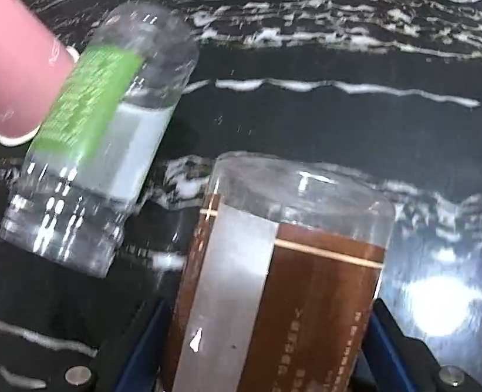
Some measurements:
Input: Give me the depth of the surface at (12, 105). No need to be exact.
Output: Somewhere near 20 centimetres.
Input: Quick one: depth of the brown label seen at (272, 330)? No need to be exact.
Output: About 8 centimetres from the camera.
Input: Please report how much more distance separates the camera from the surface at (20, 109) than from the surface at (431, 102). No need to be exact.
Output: Roughly 3 centimetres farther from the camera.
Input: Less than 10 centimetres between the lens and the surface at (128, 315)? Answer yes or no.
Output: no
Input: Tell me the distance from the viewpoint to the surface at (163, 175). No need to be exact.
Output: The depth is 19 centimetres.
